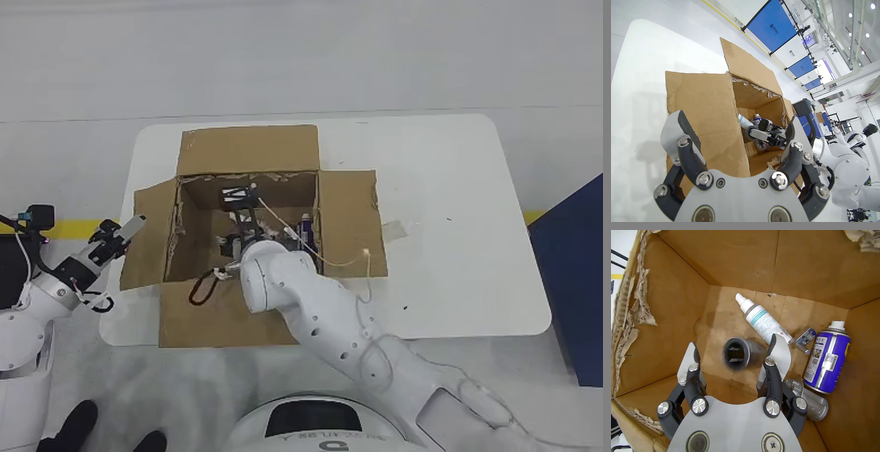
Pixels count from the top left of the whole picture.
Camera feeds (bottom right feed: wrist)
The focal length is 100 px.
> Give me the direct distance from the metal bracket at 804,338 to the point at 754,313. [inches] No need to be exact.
4
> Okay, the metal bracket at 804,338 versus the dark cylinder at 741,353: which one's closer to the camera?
dark cylinder
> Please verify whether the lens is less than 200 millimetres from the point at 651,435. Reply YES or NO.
YES
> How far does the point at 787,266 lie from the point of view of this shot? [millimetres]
120
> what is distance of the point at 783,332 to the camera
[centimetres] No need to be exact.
17
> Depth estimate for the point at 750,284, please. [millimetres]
191
